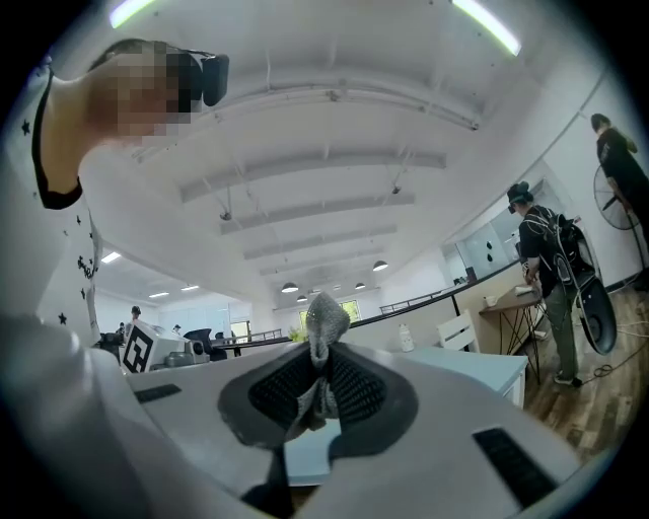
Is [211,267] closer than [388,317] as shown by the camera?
No

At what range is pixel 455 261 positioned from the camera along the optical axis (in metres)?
3.807

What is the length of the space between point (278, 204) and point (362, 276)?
4824 millimetres

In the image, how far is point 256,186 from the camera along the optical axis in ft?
8.373

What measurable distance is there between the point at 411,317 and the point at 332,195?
3042mm

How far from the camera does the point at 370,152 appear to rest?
2394 mm

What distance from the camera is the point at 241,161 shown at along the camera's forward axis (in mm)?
2002

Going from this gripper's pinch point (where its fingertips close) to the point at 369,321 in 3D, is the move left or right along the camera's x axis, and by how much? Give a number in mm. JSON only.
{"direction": "right", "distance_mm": 328}

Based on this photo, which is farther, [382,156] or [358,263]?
[358,263]

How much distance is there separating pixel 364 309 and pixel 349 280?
4.672ft

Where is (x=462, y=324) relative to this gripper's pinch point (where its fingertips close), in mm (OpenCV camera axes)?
(1010, 392, 738)

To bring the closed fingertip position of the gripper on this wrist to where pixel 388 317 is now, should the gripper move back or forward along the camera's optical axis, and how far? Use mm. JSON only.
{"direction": "forward", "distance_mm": 931}

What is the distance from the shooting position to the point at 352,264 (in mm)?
6449

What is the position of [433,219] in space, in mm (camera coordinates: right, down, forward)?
(3011, -1229, 3642)

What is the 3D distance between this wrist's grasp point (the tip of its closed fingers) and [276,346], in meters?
1.050

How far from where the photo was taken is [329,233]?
4.796 meters

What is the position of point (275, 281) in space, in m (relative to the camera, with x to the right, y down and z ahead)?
(-2.067, 0.737, 6.197)

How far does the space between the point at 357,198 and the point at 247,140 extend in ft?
8.791

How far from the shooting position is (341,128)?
6.161 ft

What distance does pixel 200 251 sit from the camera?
2.760 m

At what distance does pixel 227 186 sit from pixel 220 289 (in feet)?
8.127

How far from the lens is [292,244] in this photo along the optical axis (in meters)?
4.715

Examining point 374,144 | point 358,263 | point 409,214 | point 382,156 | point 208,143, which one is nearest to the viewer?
point 208,143

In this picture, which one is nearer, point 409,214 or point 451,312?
point 451,312

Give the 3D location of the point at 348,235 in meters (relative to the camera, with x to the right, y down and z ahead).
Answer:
(0.769, -0.919, 4.934)

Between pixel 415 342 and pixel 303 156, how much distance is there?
113.81 inches

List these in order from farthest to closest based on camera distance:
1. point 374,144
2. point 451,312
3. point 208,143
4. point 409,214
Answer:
1. point 409,214
2. point 374,144
3. point 208,143
4. point 451,312
